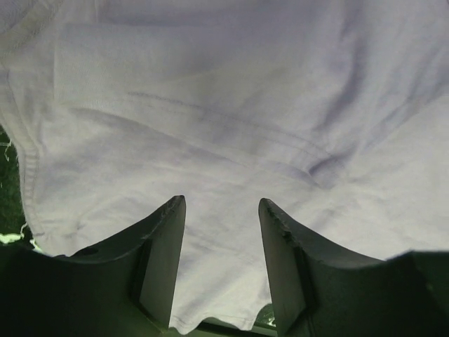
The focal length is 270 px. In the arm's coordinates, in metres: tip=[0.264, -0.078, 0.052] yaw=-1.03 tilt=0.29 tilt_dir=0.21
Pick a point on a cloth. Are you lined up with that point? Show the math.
Cloth: pixel (306, 104)
Spot straight below the gripper: (216, 163)
Gap right in the image ≈ 0.054 m
Gap up in the image ≈ 0.040 m
Image right, in the arm's axes = (cos(yaw), sin(yaw)) = (cos(-1.03), sin(-1.03)) = (0.515, -0.857)
Image up, in the arm's axes = (-sin(yaw), cos(yaw)) = (0.857, 0.515)
Move = gap right · image right + gap up · image up = 0.054 · (0.515, -0.857) + 0.040 · (0.857, 0.515) = (0.062, -0.026) m
Target = tip + move = (0.264, -0.078) + (0.062, -0.026) = (0.326, -0.104) m
Distance to move = √(0.062² + (-0.026)²) = 0.067 m
Lined up (within 0.02 m)? 0.067 ≥ 0.02, so no
